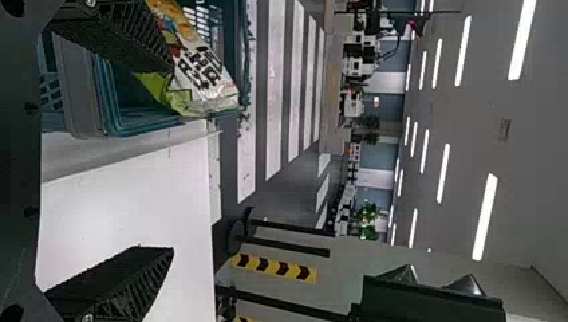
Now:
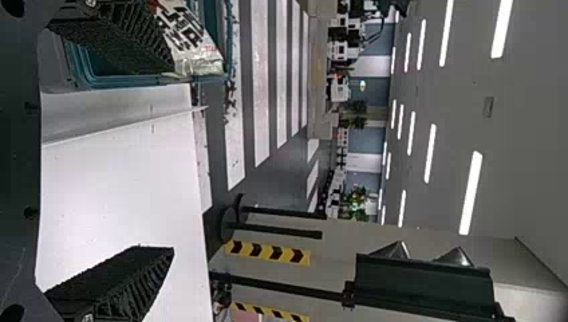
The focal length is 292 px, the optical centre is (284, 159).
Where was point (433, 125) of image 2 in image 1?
[447, 145]
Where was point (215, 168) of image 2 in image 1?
[226, 181]
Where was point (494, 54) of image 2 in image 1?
[512, 76]
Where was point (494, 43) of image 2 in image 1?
[512, 65]
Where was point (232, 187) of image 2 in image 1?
[242, 199]
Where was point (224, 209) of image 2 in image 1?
[233, 222]
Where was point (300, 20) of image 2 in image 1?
[316, 37]
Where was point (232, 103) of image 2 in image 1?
[245, 117]
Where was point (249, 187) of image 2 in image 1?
[259, 200]
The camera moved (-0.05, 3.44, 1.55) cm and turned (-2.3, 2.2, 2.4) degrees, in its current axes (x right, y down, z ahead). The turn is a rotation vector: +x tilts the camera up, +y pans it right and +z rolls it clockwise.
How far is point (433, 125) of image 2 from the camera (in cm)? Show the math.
Same point in image 1: (447, 145)
Lens distortion: small
Without the rotation = (447, 145) rotated by (2.3, -2.2, -2.4) degrees = (432, 127)
Parallax in y = 127 - 125 = 2 px, too small to triangulate
Depth by eye ≈ 603.4 cm
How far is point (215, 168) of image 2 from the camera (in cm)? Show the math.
Same point in image 1: (226, 181)
Lens distortion: small
Without the rotation = (226, 181) rotated by (2.3, -2.2, -2.4) degrees = (215, 172)
Parallax in y = 172 - 168 = 4 px, too small to triangulate
Depth by eye ≈ 242.7 cm
